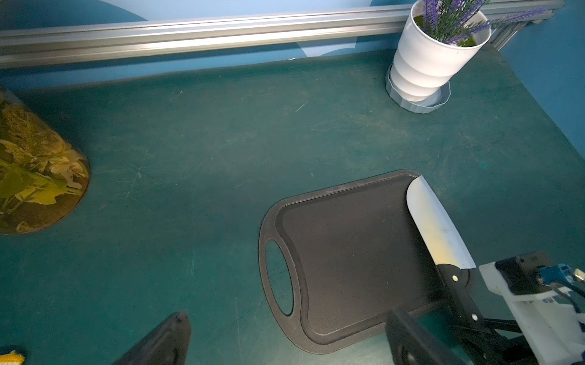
Operator: What's the depth of the black cutting board in this frame?
Robot: 0.309 m.
Operator: Set the gripper width for the black cutting board: how wide is it?
Robot: 0.249 m.
